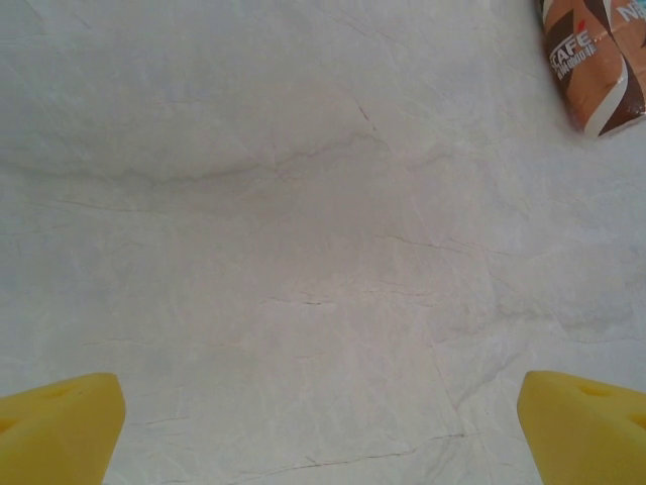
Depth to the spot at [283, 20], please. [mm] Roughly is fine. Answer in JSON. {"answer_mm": 219}
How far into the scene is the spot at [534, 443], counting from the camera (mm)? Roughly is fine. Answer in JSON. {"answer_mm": 88}
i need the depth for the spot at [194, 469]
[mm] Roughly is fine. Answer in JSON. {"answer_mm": 173}
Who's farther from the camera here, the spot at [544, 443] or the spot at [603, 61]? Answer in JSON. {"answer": "spot at [603, 61]"}
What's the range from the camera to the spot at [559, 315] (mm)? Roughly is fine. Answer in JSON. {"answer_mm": 285}
